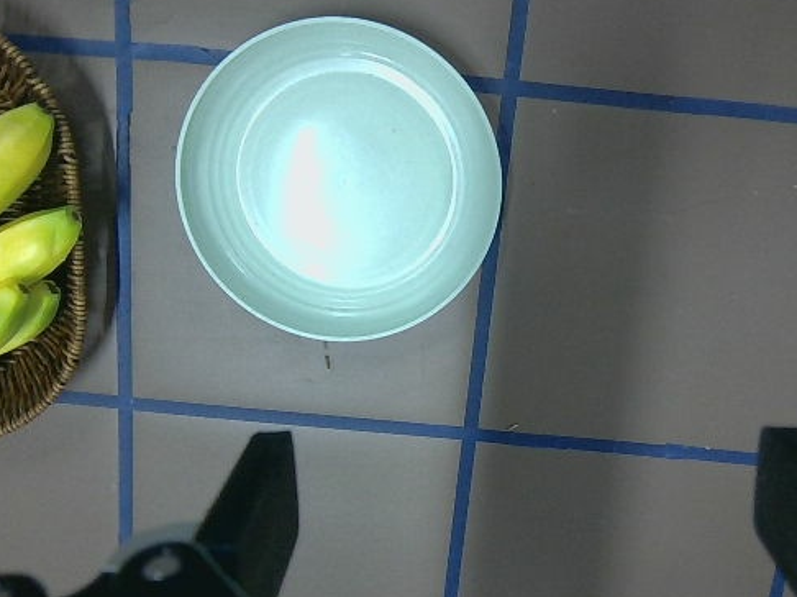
Q: Please work out how wide the plate is. Measure in centimeters.
A: roughly 19.5 centimeters
